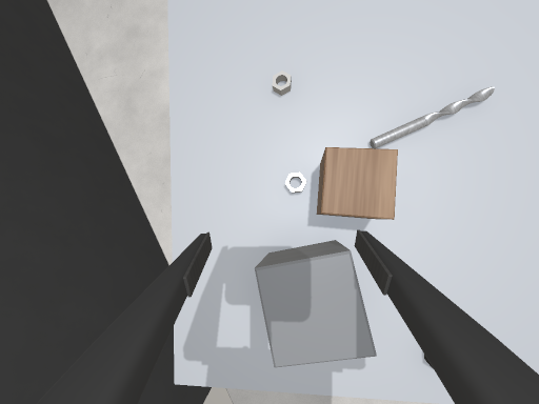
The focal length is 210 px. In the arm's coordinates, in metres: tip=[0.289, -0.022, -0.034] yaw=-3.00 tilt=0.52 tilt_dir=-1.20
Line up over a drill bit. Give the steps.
Drill bit: at (428, 119)
Going straight down, the gripper lands at: (289, 231)
Offset right in the image ≈ 0.113 m
Offset up in the image ≈ 0.087 m
Image right, in the arm's axes = (cos(yaw), sin(yaw)) = (cos(-3.00), sin(-3.00)) = (-0.990, -0.141)
Image up, in the arm's axes = (-sin(yaw), cos(yaw)) = (0.141, -0.990)
Move = offset right × image right + offset up × image up = 0.113 × (-0.990, -0.141) + 0.087 × (0.141, -0.990) = (-0.100, -0.102) m
Target = tip + move = (0.289, -0.022) + (-0.100, -0.102) = (0.189, -0.124) m
Length of the move = √((-0.100)² + (-0.102)²) = 0.143 m
Lined up already (within 0.02 m)? 0.143 ≥ 0.02, so no
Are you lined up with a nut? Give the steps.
Nut: at (293, 177)
Going straight down, the gripper lands at: (289, 231)
Offset right in the image ≈ 0.005 m
Offset up in the image ≈ 0.046 m
Image right, in the arm's axes = (cos(yaw), sin(yaw)) = (cos(-3.00), sin(-3.00)) = (-0.990, -0.141)
Image up, in the arm's axes = (-sin(yaw), cos(yaw)) = (0.141, -0.990)
Move = offset right × image right + offset up × image up = 0.005 × (-0.990, -0.141) + 0.046 × (0.141, -0.990) = (0.002, -0.046) m
Target = tip + move = (0.289, -0.022) + (0.002, -0.046) = (0.291, -0.068) m
Length of the move = √(0.002² + (-0.046)²) = 0.046 m
Lined up (within 0.02 m)? 0.046 ≥ 0.02, so no
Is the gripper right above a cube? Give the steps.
Cube: at (358, 183)
Going straight down, the gripper lands at: (289, 231)
Offset right in the image ≈ 0.048 m
Offset up in the image ≈ 0.033 m
Image right, in the arm's axes = (cos(yaw), sin(yaw)) = (cos(-3.00), sin(-3.00)) = (-0.990, -0.141)
Image up, in the arm's axes = (-sin(yaw), cos(yaw)) = (0.141, -0.990)
Move = offset right × image right + offset up × image up = 0.048 × (-0.990, -0.141) + 0.033 × (0.141, -0.990) = (-0.043, -0.039) m
Target = tip + move = (0.289, -0.022) + (-0.043, -0.039) = (0.246, -0.061) m
Length of the move = √((-0.043)² + (-0.039)²) = 0.058 m
Lined up (within 0.02 m)? 0.058 ≥ 0.02, so no
